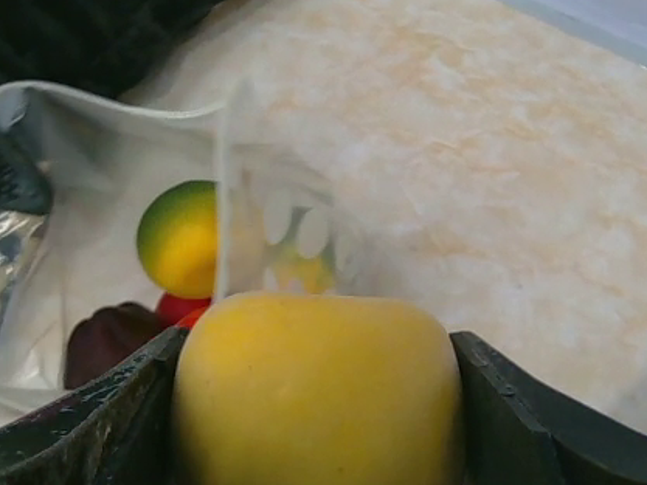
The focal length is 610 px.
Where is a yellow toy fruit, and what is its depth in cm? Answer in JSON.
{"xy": [318, 440], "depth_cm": 10.7}
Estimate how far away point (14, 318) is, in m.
0.494
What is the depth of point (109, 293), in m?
0.496
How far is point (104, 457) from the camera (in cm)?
8.6
